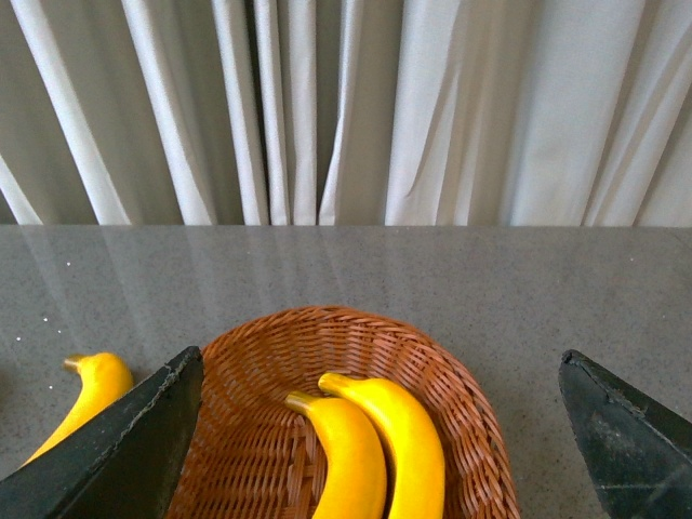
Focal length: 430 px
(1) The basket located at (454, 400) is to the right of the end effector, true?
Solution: Yep
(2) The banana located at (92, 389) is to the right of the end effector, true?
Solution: Nope
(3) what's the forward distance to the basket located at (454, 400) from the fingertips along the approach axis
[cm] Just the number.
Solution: 14.6
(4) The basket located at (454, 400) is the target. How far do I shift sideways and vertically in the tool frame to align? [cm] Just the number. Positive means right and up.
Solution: (7.0, -17.3)
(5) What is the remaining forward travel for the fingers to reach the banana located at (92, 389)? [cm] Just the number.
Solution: 17.6
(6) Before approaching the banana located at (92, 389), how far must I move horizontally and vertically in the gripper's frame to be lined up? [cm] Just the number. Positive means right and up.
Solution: (-21.8, -19.5)
